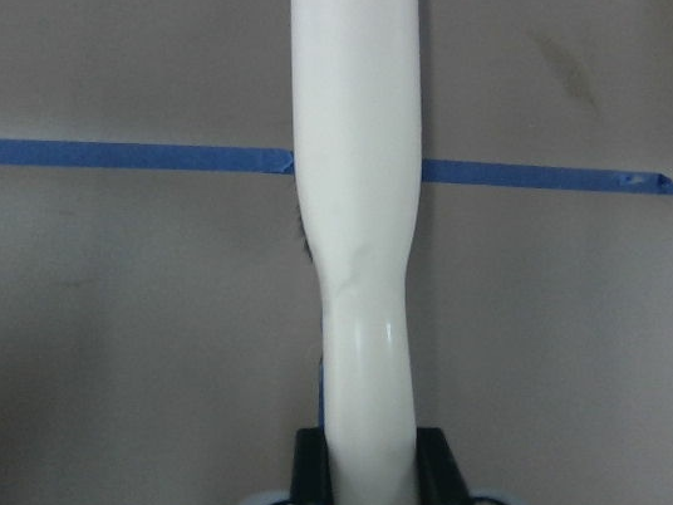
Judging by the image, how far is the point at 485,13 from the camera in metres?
0.261

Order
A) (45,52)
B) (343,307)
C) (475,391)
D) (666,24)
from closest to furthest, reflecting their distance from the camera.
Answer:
(343,307)
(45,52)
(475,391)
(666,24)

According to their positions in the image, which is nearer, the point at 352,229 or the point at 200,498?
the point at 352,229

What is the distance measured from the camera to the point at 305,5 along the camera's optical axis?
19.7 centimetres

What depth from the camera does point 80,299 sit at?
8.90 inches

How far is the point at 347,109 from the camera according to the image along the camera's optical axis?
18.3 centimetres

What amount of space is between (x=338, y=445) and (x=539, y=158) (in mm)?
167

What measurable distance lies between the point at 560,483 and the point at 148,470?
17.7 cm

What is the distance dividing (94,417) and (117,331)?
0.035 meters

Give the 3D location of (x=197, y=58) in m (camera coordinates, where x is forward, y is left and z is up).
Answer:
(0.238, 0.057, 0.079)

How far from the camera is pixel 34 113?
0.226 m

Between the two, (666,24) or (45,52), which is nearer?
(45,52)

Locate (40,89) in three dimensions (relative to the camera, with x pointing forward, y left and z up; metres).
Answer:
(0.226, 0.116, 0.064)

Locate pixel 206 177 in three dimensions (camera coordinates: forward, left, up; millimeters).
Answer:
(236, 53, 30)

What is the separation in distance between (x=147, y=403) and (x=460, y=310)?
135 millimetres

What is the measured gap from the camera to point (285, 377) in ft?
0.783

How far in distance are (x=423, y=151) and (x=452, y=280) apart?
57mm

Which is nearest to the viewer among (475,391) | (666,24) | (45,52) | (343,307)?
(343,307)

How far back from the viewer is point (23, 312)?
222 mm

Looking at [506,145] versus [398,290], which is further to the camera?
[506,145]

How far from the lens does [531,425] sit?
0.843 ft

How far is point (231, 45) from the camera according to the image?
0.240m

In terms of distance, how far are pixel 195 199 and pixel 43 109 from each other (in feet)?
0.222
